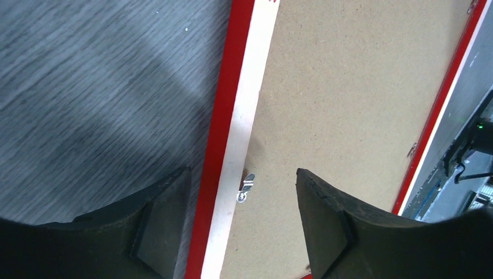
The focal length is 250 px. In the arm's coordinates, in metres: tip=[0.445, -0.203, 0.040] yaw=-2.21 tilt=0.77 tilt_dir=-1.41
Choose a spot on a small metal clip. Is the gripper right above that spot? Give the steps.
Small metal clip: at (246, 189)
Where the gripper would land: (242, 171)
Offset right in the picture ≈ 0.009 m
Offset up in the picture ≈ -0.021 m
Picture right, in the arm's axes = (cos(yaw), sin(yaw)) = (cos(-2.21), sin(-2.21)) = (-0.597, -0.803)
Picture up, in the arm's axes = (-sin(yaw), cos(yaw)) = (0.803, -0.597)
Move = offset right · picture right + offset up · picture up = 0.009 · (-0.597, -0.803) + (-0.021) · (0.803, -0.597) = (-0.022, 0.005) m
New position = tip + move = (0.445, -0.203) + (-0.022, 0.005) = (0.423, -0.198) m
Distance to move = √((-0.022)² + 0.005²) = 0.023 m
Lined up (within 0.02 m)? 0.023 ≥ 0.02, so no
